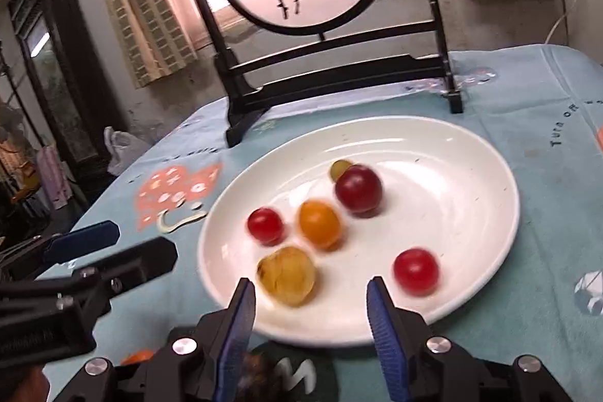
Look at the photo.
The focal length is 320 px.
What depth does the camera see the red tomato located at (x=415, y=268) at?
From the viewpoint of this photo, the red tomato located at (x=415, y=268) is 0.174 m away.
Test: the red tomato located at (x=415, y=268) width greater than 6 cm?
no
